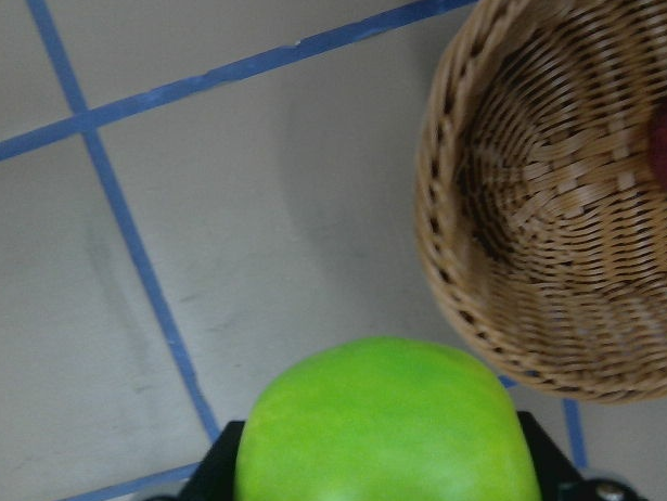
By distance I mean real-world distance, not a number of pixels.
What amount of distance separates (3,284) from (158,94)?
15.4 cm

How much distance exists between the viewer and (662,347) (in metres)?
0.275

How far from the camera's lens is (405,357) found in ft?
0.460

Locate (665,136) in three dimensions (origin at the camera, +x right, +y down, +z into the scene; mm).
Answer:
(171, -59, 257)

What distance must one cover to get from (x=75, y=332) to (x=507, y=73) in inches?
11.88

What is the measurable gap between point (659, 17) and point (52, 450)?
0.459m

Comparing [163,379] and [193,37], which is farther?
[163,379]

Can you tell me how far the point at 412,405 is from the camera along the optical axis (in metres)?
0.131

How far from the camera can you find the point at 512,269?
30.1 cm

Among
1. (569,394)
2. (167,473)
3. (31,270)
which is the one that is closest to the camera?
(569,394)

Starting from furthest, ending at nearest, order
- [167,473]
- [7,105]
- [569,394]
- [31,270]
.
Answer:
[167,473]
[31,270]
[7,105]
[569,394]

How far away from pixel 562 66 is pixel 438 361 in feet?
0.698

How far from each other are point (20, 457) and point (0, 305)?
0.366 feet

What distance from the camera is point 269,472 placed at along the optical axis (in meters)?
0.124

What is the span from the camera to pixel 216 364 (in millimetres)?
328

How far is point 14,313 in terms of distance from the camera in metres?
0.316

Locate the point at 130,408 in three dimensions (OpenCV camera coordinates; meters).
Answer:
(-0.134, 0.105, 0.335)

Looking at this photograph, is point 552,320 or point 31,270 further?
point 31,270

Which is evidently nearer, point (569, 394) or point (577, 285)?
point (569, 394)

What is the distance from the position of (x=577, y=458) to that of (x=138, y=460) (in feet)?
1.003

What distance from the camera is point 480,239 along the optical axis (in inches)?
11.83

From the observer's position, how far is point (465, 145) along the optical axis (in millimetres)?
289

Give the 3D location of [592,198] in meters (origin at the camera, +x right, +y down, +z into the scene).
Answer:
(0.151, -0.030, 0.293)
